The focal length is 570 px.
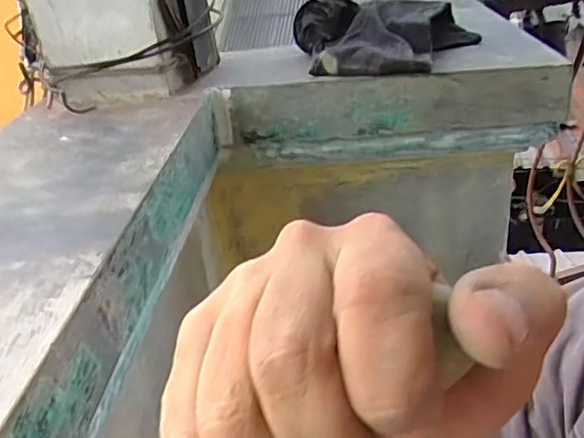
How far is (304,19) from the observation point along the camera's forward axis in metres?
0.791

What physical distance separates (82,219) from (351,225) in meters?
0.303

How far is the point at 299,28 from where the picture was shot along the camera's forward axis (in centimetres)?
79.4

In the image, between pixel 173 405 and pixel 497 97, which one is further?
pixel 497 97

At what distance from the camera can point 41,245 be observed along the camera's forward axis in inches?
15.52

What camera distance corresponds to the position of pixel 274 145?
72.5 cm

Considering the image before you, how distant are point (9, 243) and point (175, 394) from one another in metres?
0.304

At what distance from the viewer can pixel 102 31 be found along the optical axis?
642 mm

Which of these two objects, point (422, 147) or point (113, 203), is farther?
point (422, 147)

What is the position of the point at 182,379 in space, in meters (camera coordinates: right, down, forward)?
(-0.029, 0.043, 0.153)

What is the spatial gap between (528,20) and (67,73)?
3.647 ft

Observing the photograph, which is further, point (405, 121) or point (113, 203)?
point (405, 121)

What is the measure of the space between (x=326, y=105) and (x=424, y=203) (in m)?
0.219

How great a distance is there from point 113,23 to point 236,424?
0.605m

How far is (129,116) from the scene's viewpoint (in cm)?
62.7

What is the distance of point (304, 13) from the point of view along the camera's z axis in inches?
31.59

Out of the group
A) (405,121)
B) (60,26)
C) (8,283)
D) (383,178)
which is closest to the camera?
(8,283)

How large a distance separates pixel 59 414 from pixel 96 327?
0.063 metres

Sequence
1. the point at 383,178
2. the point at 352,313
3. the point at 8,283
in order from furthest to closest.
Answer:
the point at 383,178, the point at 8,283, the point at 352,313

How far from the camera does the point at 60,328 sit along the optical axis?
0.309 meters

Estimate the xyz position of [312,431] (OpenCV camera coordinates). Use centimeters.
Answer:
(0.5, 4.6, 12.4)

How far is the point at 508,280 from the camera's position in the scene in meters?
0.134

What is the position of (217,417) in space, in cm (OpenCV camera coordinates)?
(-1.7, 4.5, 12.9)
